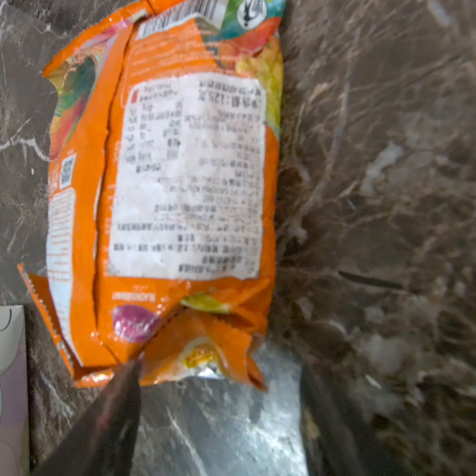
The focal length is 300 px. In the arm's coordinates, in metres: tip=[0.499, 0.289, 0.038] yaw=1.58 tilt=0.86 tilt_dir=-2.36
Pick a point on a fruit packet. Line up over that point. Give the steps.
Fruit packet: pixel (156, 285)
Where the gripper would land: (219, 374)
Offset right in the picture ≈ -0.005 m
Offset up in the picture ≈ 0.028 m
Picture right, in the arm's axes = (cos(yaw), sin(yaw)) = (cos(1.58), sin(1.58)) = (-0.009, 1.000)
Picture up, in the arm's axes = (-sin(yaw), cos(yaw)) = (-1.000, -0.009)
Move = offset right * picture right + offset up * picture up = -0.005 * (-0.009, 1.000) + 0.028 * (-1.000, -0.009) = (-0.028, -0.005) m
Goal = tip + move = (0.499, 0.289) + (-0.028, -0.005) = (0.471, 0.284) m
Length of the move = sqrt((-0.028)^2 + (-0.005)^2) = 0.028 m
Lined up already (within 0.02 m)? 0.028 >= 0.02, so no
